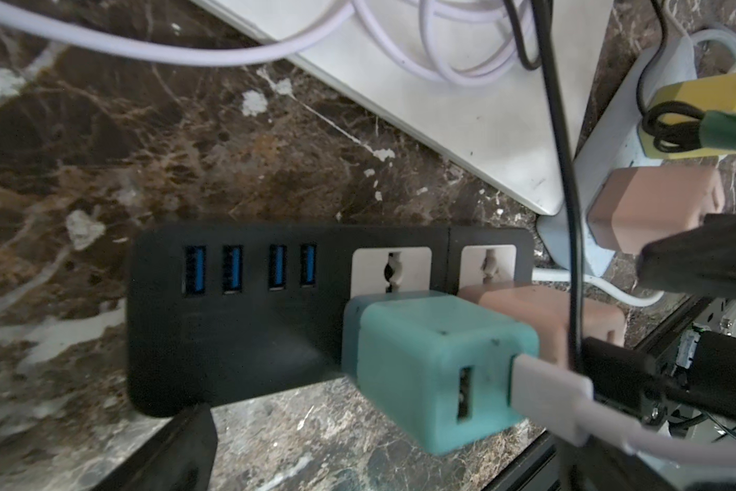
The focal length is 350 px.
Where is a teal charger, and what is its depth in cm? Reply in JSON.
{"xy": [432, 349], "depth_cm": 8.3}
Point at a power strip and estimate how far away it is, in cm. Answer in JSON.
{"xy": [241, 295], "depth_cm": 9.7}
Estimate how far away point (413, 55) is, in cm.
14.2
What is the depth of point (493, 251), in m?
0.149
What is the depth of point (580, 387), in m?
0.079
